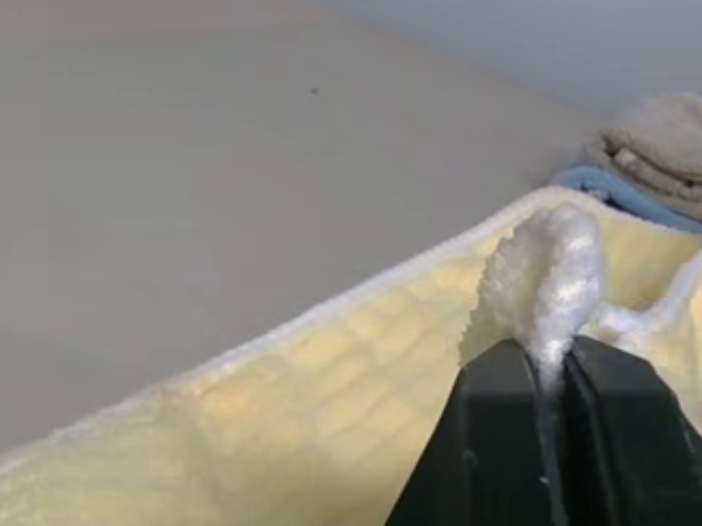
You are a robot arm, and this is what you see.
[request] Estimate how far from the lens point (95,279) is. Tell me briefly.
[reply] It's roughly 31.2 cm from the lens.
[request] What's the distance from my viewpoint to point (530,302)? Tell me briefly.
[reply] Around 9.4 cm.
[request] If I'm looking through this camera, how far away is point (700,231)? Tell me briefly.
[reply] 49.5 cm or so.
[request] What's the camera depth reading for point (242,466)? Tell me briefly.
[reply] It's 19.7 cm away.
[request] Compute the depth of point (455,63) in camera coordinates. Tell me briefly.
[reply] About 82.4 cm from the camera.
